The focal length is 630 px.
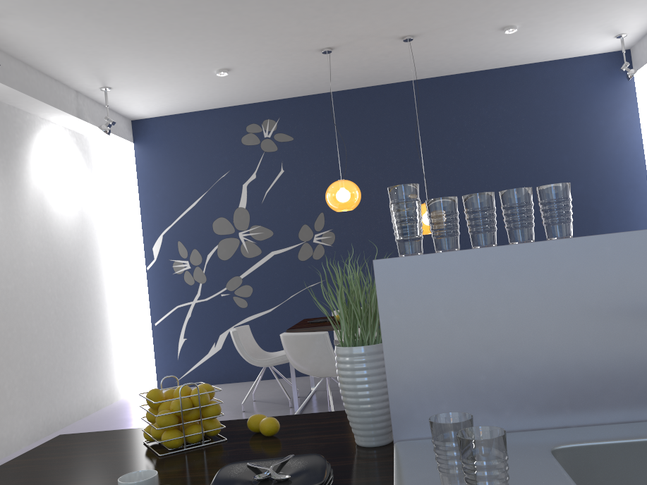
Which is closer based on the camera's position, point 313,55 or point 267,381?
point 313,55

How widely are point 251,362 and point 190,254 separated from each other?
7.77 ft

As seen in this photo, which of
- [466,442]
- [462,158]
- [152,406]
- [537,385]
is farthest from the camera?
[462,158]

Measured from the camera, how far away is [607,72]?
24.5ft

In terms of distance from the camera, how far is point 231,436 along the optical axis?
1757 millimetres

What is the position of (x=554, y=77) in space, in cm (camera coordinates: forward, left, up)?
(754, -278, 199)

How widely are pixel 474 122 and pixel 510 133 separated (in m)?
0.45

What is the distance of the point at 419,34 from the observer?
6196 millimetres

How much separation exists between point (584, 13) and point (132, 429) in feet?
19.4

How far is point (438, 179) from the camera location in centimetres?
766

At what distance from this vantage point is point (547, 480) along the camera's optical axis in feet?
3.35

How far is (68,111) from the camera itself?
6509 mm

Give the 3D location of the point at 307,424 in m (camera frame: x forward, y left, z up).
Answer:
(1.80, 0.04, -0.52)

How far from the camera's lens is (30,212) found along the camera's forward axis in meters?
6.15

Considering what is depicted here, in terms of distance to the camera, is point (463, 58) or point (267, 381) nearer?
point (463, 58)

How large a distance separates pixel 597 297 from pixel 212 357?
7.03 metres

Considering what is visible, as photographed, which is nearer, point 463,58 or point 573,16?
point 573,16

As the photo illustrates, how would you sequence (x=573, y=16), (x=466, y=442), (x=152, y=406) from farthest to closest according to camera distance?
(x=573, y=16) > (x=152, y=406) > (x=466, y=442)

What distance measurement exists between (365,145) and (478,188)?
1.48 m

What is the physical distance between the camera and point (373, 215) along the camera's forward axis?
7.74 metres

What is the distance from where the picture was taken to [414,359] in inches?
52.9

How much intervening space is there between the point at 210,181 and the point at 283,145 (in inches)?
40.9

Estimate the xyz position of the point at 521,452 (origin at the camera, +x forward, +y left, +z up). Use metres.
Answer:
(1.18, -0.37, -0.39)
